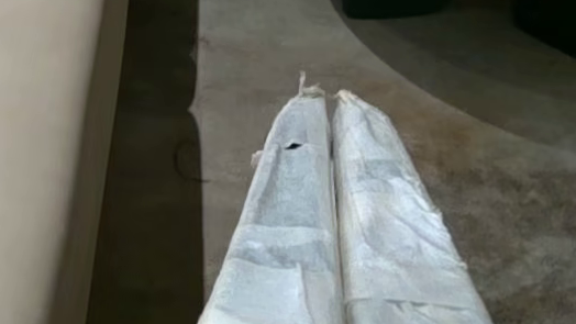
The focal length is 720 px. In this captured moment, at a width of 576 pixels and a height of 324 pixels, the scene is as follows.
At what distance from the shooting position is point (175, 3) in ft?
4.547

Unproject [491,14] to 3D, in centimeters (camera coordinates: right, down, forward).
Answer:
(42.3, -30.7, 150.3)

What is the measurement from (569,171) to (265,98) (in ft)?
1.679

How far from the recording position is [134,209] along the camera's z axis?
99.2 cm

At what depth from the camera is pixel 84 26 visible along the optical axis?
1.876ft

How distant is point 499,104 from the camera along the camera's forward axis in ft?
4.201

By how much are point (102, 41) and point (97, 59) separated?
0.037 meters

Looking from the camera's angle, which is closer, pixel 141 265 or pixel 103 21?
pixel 103 21

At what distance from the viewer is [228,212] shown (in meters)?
1.009

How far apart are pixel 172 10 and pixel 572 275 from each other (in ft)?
2.767

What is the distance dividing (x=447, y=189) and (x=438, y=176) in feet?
0.097

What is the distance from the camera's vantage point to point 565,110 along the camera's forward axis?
1296 mm

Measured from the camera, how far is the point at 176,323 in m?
0.867

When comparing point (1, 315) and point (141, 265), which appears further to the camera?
point (141, 265)

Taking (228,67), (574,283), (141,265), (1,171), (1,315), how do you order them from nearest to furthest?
(1,315) < (1,171) < (141,265) < (574,283) < (228,67)

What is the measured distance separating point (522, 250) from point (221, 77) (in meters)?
0.564

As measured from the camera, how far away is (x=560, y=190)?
1136 mm

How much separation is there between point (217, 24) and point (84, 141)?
884 millimetres

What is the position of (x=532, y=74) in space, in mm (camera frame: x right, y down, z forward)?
(460, -166, 1364)

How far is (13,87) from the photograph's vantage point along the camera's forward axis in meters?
0.497

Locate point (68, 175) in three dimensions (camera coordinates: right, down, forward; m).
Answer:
(-0.146, 0.009, 0.468)

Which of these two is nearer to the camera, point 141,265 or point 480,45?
point 141,265

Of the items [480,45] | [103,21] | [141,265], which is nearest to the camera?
[103,21]
